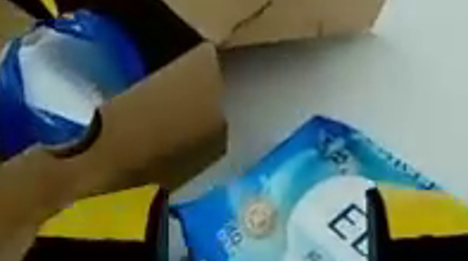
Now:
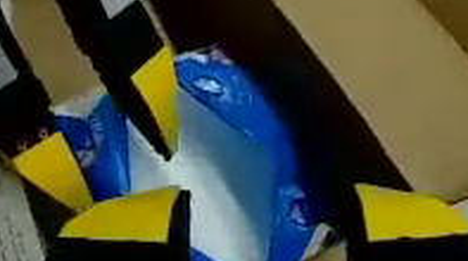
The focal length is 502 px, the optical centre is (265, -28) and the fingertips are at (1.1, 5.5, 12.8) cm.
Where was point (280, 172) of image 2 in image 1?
[132, 68]
